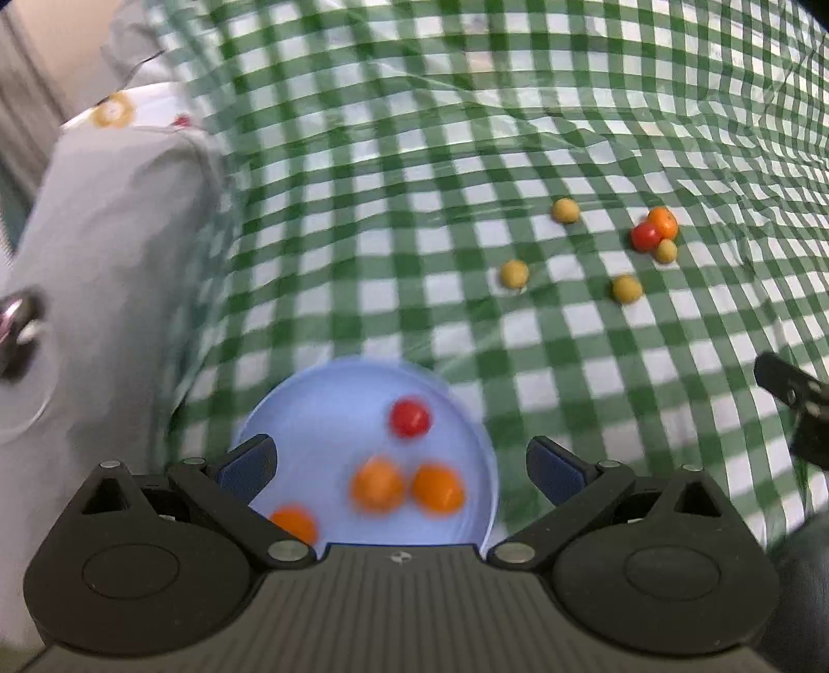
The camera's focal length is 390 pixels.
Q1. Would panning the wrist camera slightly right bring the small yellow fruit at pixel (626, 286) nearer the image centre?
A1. Yes.

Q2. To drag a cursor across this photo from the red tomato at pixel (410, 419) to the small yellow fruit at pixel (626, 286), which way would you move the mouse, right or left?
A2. Right.

